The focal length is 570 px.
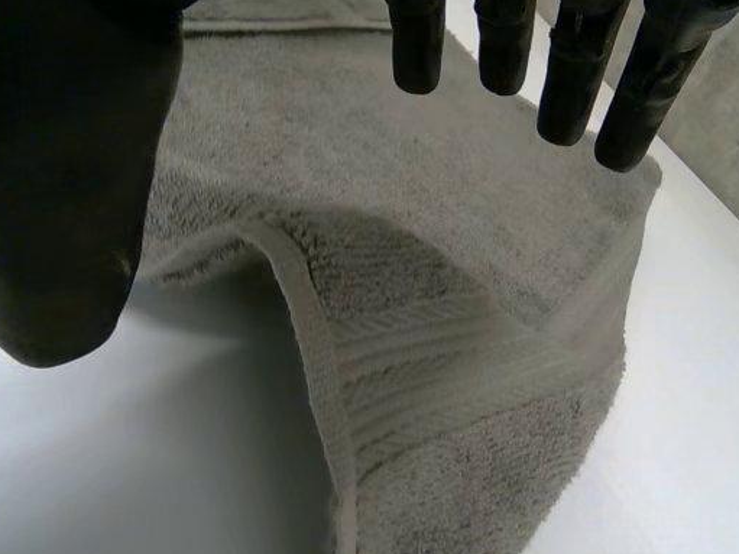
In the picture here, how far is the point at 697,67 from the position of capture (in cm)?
65.5

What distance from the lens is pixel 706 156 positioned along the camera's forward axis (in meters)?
0.66

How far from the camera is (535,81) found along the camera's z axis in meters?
0.57

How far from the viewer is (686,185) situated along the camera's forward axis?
617 millimetres

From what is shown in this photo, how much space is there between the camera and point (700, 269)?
0.48 metres

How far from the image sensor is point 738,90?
0.63 meters

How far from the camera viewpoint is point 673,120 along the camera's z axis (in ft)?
2.24

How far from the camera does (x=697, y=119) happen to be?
2.176ft

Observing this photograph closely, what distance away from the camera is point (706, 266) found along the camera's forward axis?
0.49 meters
